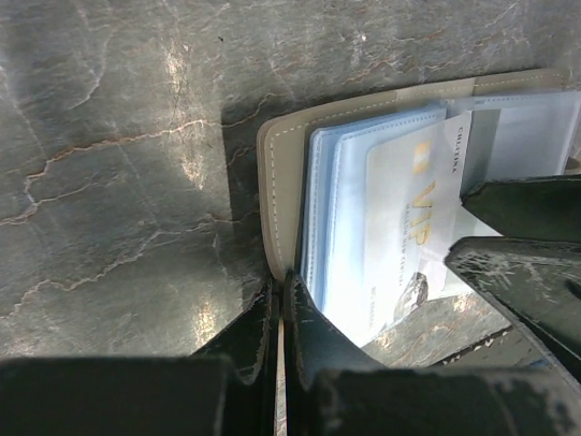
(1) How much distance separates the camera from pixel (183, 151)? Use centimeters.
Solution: Approx. 12.1 cm.
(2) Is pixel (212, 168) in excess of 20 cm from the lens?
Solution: Nope.
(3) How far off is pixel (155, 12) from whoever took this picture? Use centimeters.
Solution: Approx. 10.3 cm.
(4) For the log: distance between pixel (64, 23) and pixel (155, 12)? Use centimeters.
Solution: Approx. 2.1 cm.
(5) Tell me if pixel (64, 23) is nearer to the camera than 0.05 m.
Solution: Nope.
